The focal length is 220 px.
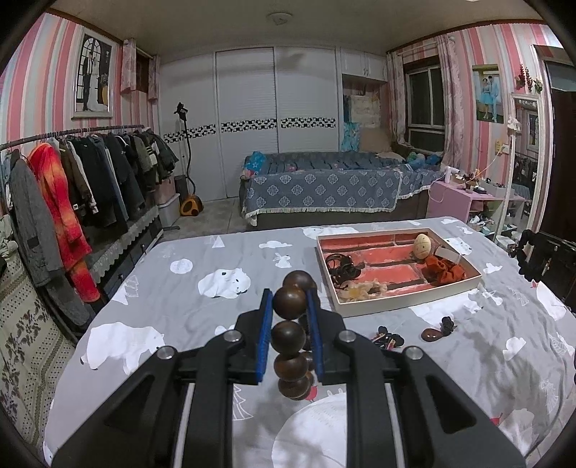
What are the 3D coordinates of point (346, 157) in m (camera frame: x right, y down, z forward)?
(0.892, -1.204, 3.162)

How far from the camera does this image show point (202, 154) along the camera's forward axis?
3.185 metres

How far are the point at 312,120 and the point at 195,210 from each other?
2.294m

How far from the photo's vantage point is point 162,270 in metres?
0.462

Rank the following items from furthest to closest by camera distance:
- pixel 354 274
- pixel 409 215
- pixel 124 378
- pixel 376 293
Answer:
1. pixel 409 215
2. pixel 354 274
3. pixel 376 293
4. pixel 124 378

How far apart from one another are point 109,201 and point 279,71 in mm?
3025

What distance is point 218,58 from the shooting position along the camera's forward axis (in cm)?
251.3

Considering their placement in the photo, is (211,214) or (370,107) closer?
(211,214)

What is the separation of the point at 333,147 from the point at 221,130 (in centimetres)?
185.1

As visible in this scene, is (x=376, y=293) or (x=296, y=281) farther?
(x=376, y=293)

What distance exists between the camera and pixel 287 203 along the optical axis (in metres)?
1.633

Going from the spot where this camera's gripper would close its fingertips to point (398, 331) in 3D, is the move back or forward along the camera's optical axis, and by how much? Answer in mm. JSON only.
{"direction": "forward", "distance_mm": 162}

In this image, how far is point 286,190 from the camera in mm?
1597

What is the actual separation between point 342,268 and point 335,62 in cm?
381.3

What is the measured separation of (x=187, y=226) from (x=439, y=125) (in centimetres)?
370.5

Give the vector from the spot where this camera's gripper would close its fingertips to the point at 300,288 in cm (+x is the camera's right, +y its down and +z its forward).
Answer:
(0.7, -0.5, -0.8)

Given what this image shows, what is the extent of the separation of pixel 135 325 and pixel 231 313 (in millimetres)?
190

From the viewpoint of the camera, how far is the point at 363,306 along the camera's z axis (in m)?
0.325

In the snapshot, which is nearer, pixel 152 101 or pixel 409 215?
pixel 409 215

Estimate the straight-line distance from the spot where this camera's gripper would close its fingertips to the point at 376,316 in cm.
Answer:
26.4

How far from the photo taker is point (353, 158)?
3.075m

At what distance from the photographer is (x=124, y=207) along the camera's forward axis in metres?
1.397

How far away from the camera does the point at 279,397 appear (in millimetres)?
216

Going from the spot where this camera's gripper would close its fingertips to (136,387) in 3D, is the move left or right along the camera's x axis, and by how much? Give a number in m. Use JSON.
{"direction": "left", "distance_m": 0.046}

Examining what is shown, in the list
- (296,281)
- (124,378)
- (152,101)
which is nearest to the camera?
(296,281)

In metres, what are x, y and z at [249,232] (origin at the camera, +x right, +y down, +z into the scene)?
(-0.113, -0.010, 0.637)

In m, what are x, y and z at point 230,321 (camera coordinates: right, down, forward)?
(-0.096, 0.140, 0.337)
